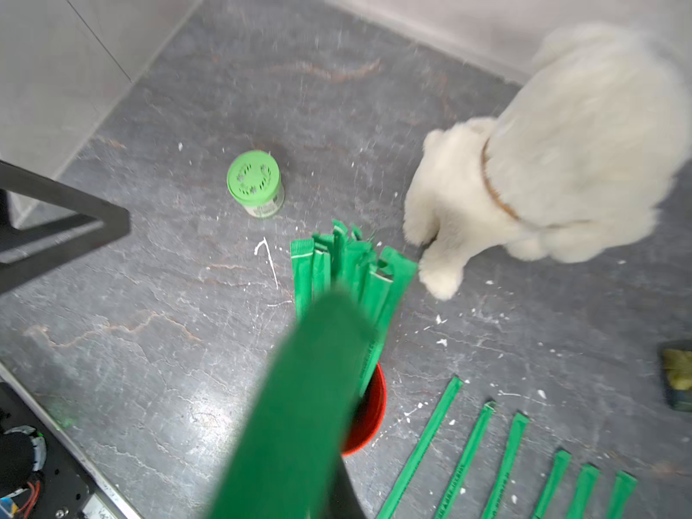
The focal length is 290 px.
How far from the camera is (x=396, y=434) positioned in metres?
0.336

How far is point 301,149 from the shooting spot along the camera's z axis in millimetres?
416

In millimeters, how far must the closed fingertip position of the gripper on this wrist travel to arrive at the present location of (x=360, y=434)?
165

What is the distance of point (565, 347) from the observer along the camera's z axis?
0.363 m

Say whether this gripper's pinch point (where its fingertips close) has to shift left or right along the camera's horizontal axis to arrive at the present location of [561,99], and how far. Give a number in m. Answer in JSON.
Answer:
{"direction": "right", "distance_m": 0.145}

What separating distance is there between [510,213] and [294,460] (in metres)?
0.266

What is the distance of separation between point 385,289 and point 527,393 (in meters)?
0.281

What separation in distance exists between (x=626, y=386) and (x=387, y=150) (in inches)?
14.51

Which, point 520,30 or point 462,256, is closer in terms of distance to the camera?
point 462,256

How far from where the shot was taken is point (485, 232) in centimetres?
29.2

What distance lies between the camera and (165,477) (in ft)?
1.038

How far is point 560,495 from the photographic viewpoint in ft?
1.079

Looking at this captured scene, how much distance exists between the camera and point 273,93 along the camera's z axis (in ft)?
1.439

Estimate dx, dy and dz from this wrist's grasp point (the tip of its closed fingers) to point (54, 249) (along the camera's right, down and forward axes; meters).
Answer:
(-0.140, -0.056, 0.039)

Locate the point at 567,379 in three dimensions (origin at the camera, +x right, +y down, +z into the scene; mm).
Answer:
(241, 124, 355)

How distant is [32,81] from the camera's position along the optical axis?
0.377m

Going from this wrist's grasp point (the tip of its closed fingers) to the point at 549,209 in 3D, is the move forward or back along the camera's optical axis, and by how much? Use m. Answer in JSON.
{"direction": "forward", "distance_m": 0.127}

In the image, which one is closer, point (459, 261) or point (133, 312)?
point (459, 261)

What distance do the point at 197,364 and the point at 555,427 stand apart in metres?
0.412

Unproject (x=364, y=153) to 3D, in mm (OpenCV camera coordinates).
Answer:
(23, -139, 416)

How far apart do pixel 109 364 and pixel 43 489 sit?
0.142m

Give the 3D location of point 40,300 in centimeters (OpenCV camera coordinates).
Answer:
(-43.5, 5.5, 35.9)

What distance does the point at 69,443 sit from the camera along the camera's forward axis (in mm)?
320

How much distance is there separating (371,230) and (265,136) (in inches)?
8.13

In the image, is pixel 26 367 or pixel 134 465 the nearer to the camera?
pixel 134 465
